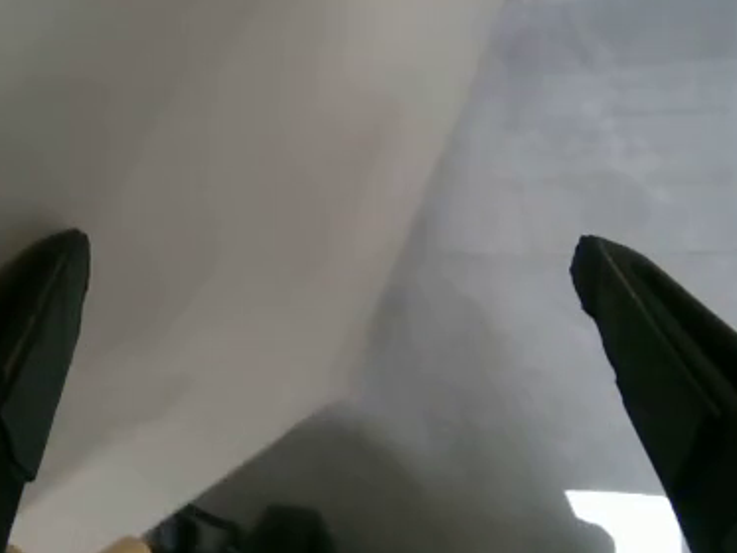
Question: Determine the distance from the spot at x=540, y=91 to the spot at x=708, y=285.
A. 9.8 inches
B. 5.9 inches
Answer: A.

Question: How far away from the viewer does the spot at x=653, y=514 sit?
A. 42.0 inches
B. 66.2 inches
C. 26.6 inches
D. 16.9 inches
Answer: C.

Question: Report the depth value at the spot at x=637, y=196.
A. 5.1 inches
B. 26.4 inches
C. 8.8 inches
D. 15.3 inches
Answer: B.

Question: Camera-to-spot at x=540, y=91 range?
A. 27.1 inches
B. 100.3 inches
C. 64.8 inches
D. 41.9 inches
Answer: A.

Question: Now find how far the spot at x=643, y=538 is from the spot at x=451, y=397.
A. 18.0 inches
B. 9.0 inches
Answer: B.

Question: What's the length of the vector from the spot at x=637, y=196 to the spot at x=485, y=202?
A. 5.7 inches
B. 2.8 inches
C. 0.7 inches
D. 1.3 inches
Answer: A.

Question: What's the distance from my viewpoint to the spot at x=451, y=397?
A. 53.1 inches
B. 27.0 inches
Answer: B.

